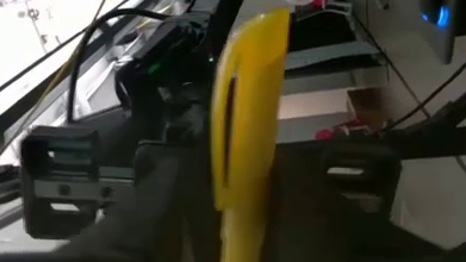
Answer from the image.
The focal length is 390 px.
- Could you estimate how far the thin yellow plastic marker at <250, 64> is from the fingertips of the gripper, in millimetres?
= 33
